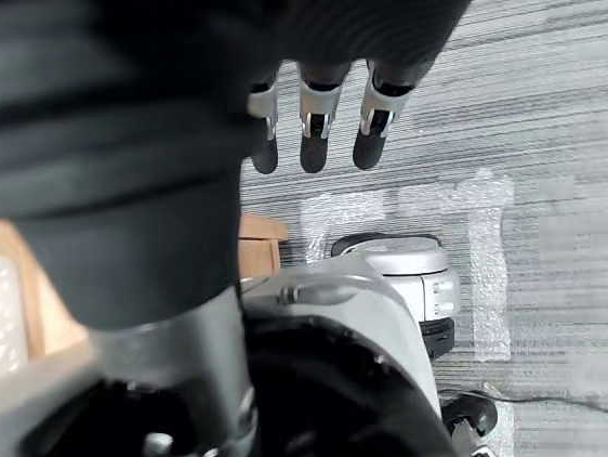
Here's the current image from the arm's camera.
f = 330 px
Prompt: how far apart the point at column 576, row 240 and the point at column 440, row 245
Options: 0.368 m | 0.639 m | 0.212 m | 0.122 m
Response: 0.212 m

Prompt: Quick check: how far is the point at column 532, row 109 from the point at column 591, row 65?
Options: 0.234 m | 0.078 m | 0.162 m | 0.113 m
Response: 0.113 m

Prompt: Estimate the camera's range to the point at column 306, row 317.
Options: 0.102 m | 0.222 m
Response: 0.102 m

